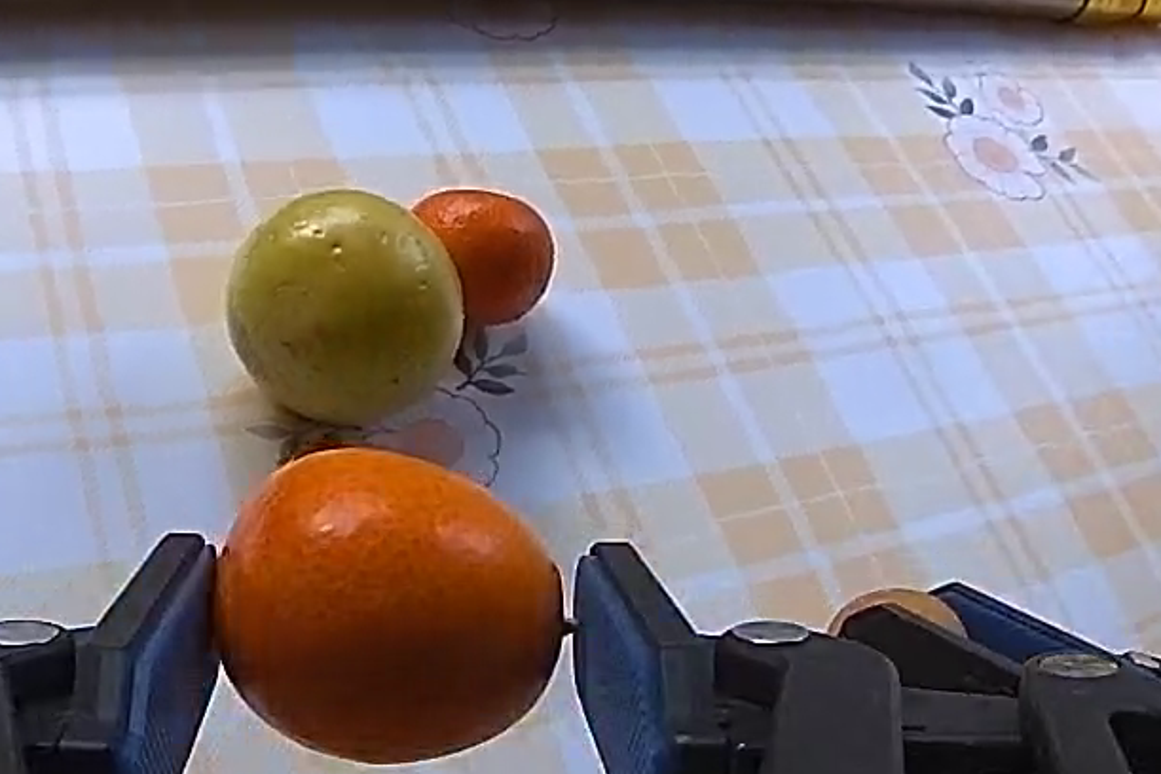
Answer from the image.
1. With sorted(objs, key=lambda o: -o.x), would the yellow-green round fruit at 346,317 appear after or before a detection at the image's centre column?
after
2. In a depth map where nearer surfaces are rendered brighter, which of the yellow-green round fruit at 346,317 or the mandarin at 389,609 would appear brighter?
the mandarin
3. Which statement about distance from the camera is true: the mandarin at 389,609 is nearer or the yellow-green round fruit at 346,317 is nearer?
the mandarin is nearer
